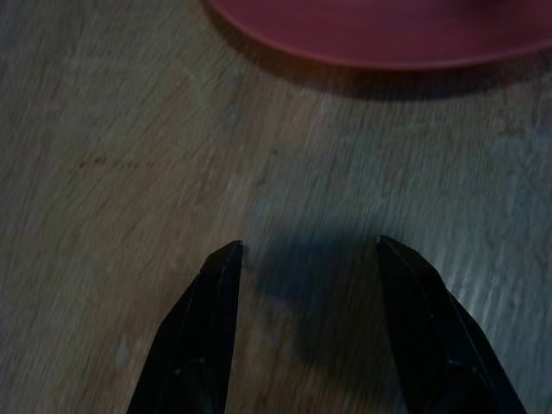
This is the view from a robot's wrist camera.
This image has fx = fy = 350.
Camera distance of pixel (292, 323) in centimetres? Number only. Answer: 10.9
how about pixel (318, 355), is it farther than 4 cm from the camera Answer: Yes
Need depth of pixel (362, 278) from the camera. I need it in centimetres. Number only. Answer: 10.8
